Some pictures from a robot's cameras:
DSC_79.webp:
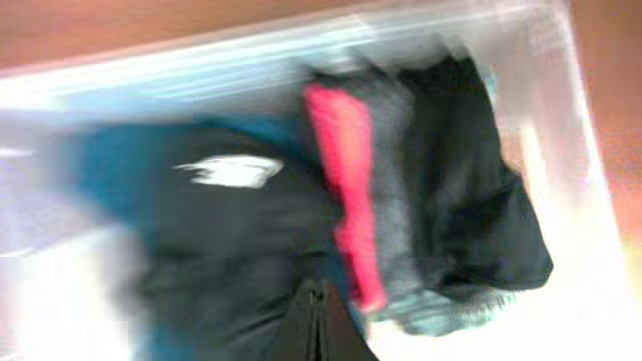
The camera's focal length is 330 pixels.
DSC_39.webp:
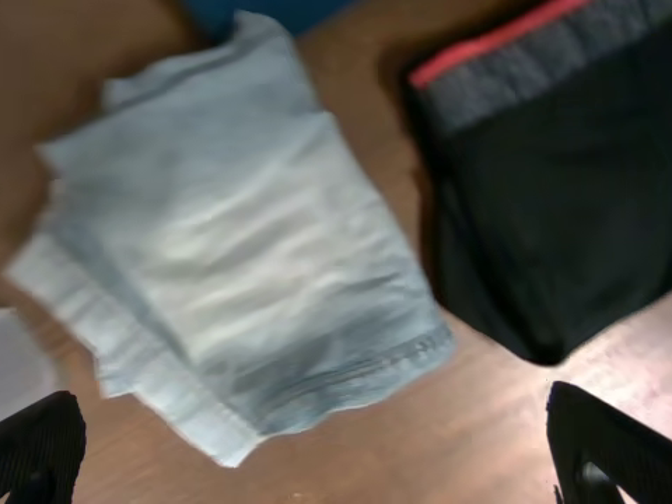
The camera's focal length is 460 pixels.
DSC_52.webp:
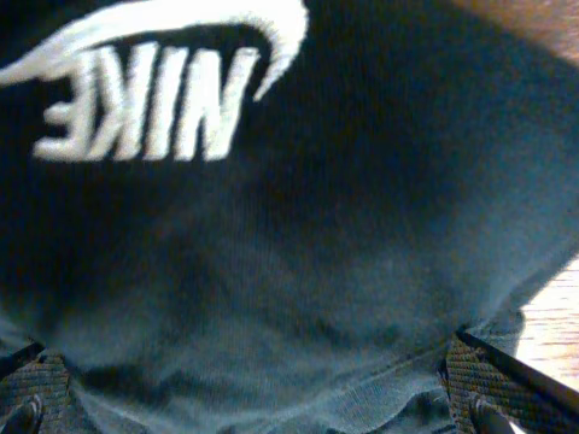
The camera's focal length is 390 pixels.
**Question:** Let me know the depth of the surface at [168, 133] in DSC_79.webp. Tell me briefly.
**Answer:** Roughly 22.7 cm from the viewpoint.

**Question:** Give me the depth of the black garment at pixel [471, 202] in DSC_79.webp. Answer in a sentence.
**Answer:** It's roughly 25.9 cm from the lens.

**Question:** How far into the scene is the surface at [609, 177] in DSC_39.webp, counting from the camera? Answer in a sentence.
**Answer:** It's about 29.9 cm away.

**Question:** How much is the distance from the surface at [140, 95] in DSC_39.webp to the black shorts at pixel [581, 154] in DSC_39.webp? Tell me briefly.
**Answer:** 26.8 cm

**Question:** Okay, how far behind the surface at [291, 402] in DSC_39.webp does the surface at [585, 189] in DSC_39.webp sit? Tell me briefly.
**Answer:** 4.7 cm more distance.

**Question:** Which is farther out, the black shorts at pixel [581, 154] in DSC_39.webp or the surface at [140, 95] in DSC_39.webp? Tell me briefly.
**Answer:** The black shorts at pixel [581, 154] in DSC_39.webp.

